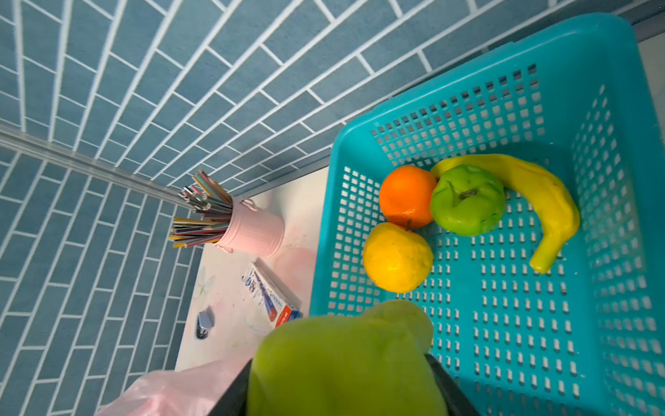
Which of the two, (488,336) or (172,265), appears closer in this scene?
(488,336)

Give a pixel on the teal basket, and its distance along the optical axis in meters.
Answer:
[323, 237], 0.299 meters

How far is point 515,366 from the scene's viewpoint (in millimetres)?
226

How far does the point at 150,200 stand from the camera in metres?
0.768

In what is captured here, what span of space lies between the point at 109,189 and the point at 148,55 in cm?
50.3

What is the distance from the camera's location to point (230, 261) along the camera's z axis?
649mm

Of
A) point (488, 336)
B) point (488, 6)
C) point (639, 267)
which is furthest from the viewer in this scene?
point (488, 6)

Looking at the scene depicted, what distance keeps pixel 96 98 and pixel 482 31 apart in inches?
23.73

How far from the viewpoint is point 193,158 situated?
62.0 cm

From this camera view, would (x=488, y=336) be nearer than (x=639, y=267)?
No

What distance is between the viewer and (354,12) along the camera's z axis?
0.292 metres

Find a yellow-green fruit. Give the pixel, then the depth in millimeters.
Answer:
(341, 374), 65 millimeters

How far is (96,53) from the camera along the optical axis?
0.379 meters

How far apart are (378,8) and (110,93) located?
1.482 feet

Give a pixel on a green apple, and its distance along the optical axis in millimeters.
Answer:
(467, 200), 244 millimeters

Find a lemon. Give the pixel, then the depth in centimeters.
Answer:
(397, 256), 26.1 centimeters

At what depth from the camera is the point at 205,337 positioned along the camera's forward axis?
0.607m

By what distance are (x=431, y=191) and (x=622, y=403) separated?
20.9 centimetres

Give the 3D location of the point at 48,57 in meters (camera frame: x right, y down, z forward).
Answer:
(-0.414, -0.204, 0.395)

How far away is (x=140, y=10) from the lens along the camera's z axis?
0.318m

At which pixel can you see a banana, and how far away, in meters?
(546,205), 0.230 meters

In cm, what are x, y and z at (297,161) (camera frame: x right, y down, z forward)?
(-7.6, -9.5, 58.0)
